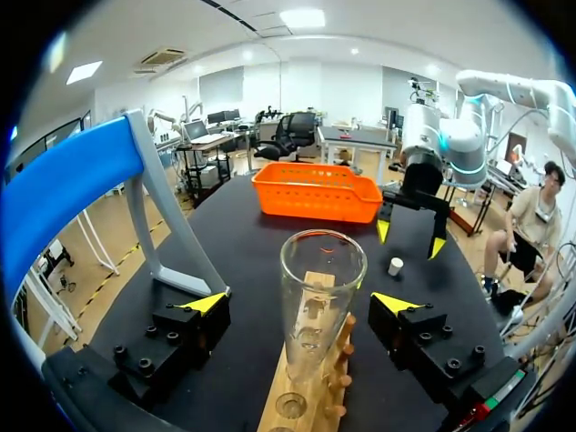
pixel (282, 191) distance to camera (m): 0.41
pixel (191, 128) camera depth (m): 1.83
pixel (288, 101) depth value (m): 4.49
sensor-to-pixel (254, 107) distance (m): 4.82
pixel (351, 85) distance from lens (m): 3.94
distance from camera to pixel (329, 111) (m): 4.41
